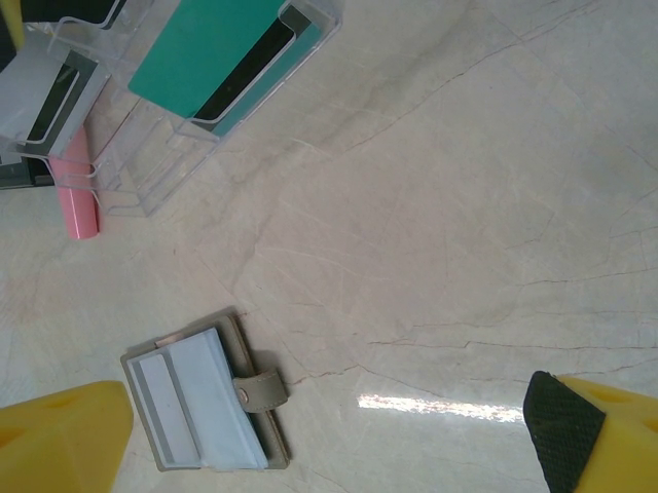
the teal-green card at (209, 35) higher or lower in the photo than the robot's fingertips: higher
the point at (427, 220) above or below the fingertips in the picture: above
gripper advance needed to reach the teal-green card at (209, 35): 13.6 centimetres
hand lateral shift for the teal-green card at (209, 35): 5.4 centimetres to the left
